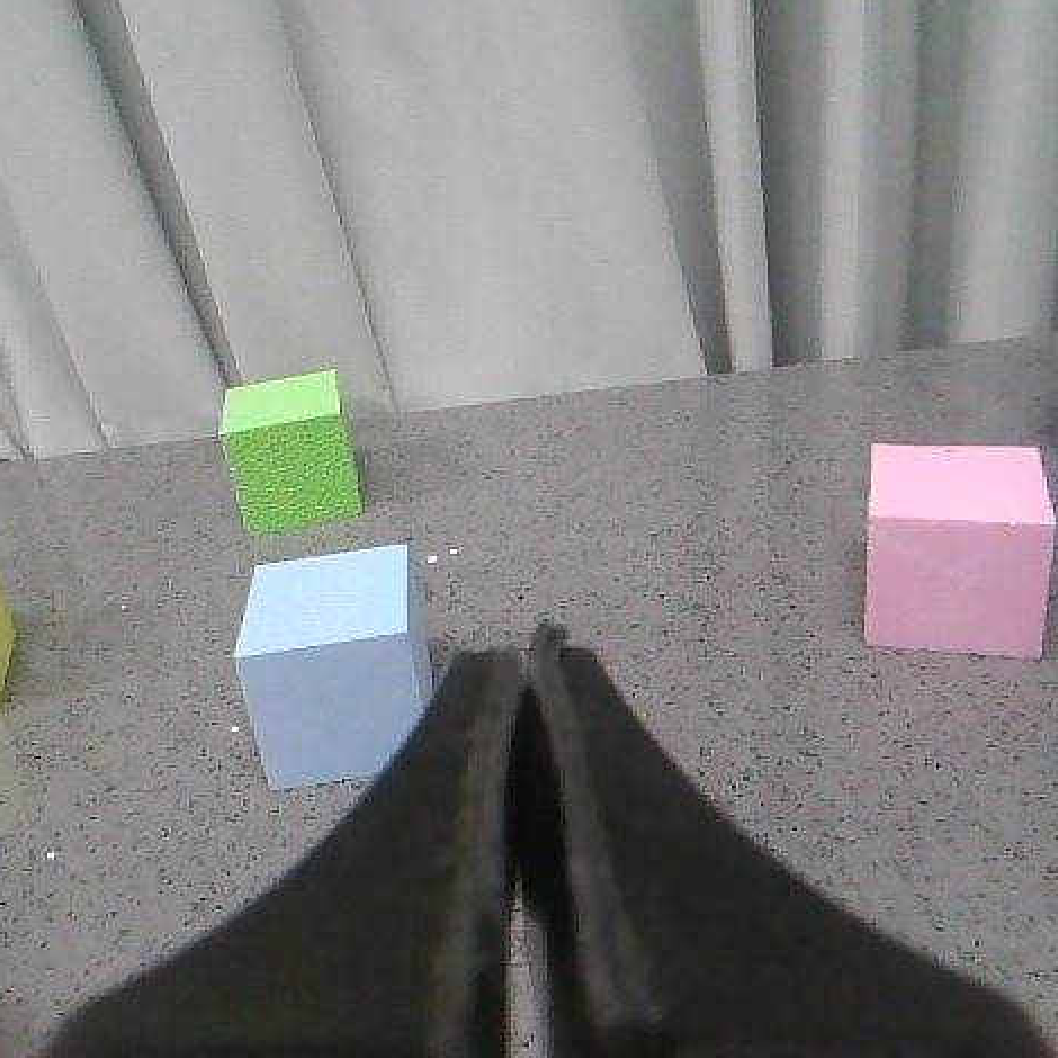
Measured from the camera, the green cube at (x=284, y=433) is 55.3 centimetres away.
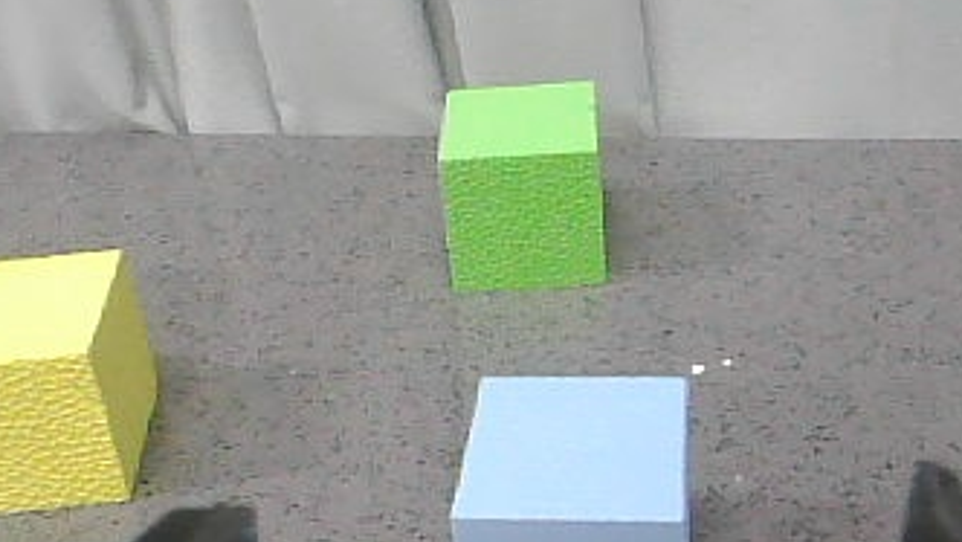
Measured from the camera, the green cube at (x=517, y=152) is 52.7 centimetres away.
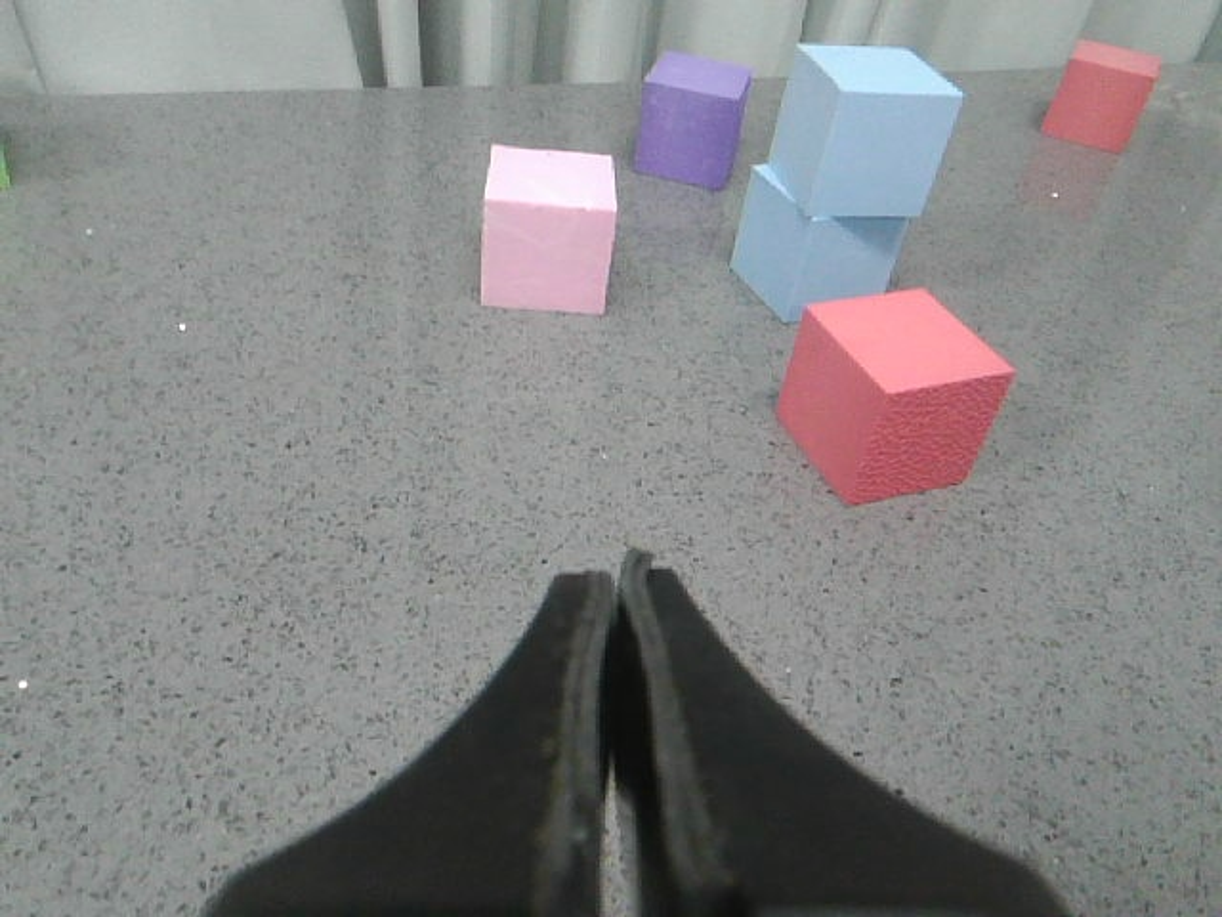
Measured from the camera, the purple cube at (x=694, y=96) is 56.6 centimetres away.
